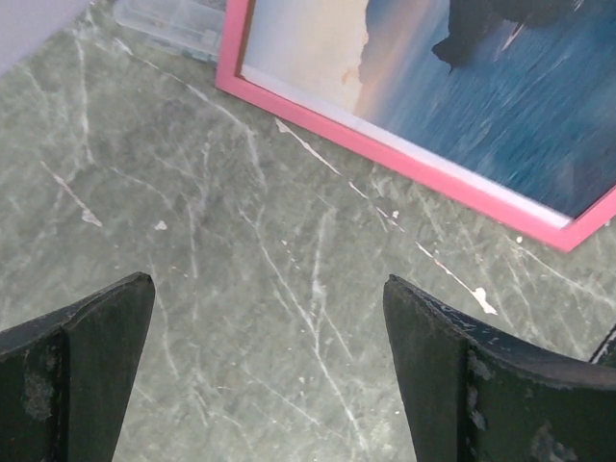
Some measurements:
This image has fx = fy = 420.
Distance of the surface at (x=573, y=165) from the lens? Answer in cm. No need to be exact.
41 centimeters
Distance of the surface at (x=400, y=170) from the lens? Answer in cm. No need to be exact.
47 centimeters
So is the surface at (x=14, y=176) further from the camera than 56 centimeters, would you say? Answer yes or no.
No
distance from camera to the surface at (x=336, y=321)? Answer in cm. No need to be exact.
44 centimeters
